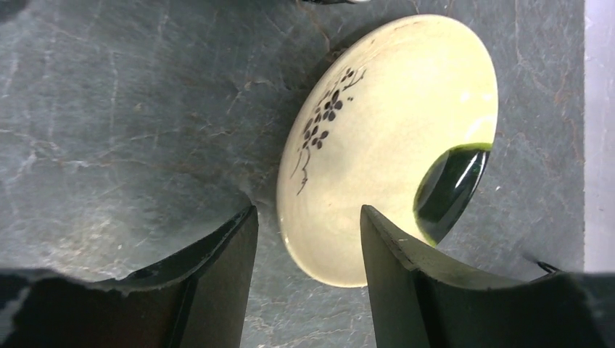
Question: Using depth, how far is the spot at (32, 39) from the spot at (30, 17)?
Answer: 0.2 inches

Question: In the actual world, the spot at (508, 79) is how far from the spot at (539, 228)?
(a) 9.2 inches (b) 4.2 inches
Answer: a

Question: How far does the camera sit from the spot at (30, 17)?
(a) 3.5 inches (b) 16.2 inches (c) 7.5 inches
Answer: a

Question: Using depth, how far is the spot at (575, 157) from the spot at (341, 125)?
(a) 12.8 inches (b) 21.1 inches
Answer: a

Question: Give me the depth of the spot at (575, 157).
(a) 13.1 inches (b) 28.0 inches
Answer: a

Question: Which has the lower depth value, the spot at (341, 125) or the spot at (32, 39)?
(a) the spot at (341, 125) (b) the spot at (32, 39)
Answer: b

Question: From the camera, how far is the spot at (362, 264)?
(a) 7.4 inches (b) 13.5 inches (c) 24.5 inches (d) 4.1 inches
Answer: a

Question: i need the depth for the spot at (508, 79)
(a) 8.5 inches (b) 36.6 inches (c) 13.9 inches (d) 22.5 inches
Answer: a

